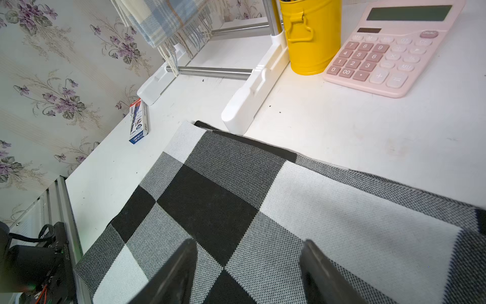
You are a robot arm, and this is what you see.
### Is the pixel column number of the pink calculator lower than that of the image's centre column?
No.

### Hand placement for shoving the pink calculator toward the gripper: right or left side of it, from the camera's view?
Right.

